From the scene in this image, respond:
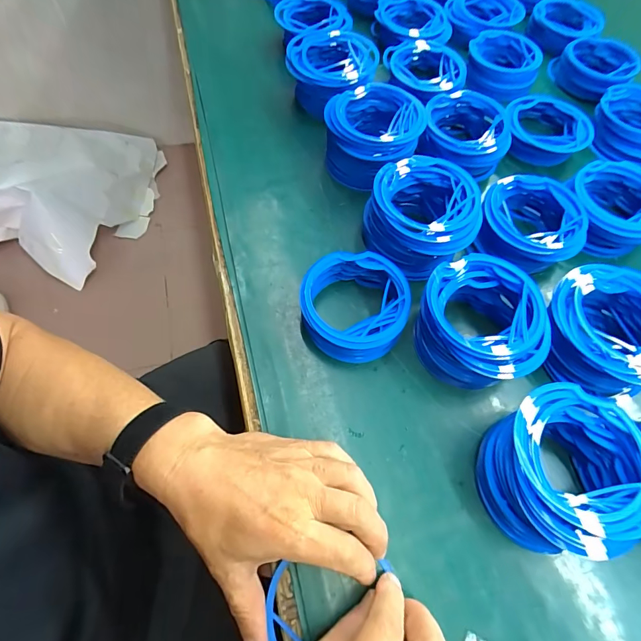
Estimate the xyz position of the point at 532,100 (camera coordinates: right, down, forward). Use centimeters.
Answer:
(26.9, -27.8, 48.6)

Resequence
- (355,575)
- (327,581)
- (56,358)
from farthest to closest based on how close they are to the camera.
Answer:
(56,358) → (327,581) → (355,575)

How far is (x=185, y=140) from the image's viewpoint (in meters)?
1.541

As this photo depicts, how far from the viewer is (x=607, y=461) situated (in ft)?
0.985

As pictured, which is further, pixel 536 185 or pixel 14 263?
pixel 14 263

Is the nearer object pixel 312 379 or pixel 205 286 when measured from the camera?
pixel 312 379

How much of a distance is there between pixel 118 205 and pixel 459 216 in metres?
1.272

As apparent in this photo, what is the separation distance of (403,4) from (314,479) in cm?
65.5

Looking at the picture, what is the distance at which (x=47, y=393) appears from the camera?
290 millimetres

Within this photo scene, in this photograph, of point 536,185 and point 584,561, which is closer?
point 584,561

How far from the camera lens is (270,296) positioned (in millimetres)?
379

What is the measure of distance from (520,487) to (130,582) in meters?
0.389

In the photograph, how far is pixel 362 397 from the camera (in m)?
0.337

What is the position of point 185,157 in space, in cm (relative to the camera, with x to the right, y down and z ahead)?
(-55.7, -67.2, 158.4)

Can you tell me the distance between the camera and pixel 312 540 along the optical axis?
0.796 feet

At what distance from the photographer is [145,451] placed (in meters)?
0.263

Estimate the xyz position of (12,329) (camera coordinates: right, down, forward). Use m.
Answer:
(-0.251, 0.007, 0.313)

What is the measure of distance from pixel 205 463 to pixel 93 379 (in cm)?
12.0

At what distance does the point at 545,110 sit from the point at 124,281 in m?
1.292

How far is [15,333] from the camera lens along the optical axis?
312 mm

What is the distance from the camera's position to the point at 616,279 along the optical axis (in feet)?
1.133

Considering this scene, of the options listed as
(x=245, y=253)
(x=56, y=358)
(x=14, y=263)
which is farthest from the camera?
(x=14, y=263)

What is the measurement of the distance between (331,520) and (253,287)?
0.222 meters
